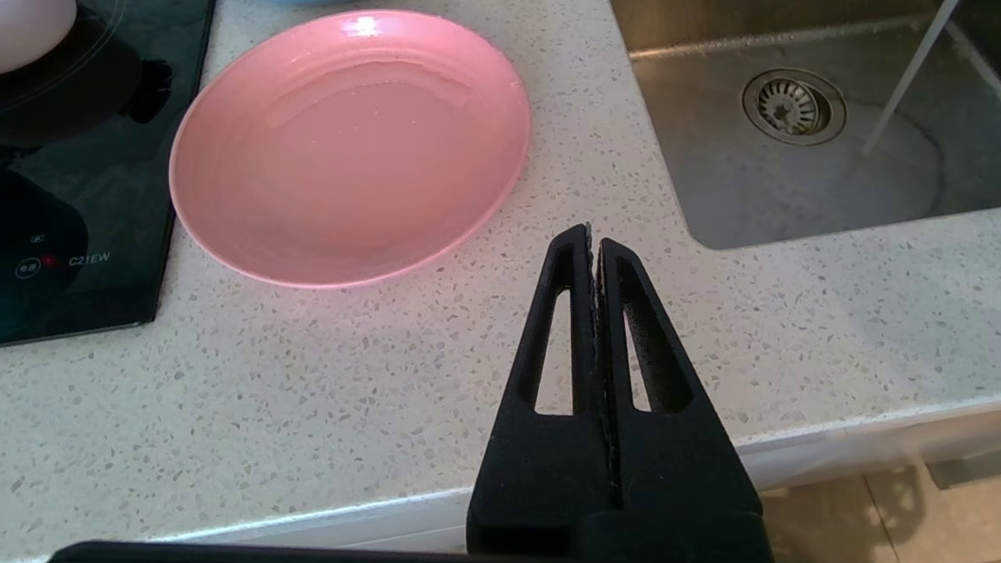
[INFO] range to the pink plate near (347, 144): 34.6 cm.
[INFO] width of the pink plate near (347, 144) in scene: 20.4 cm.
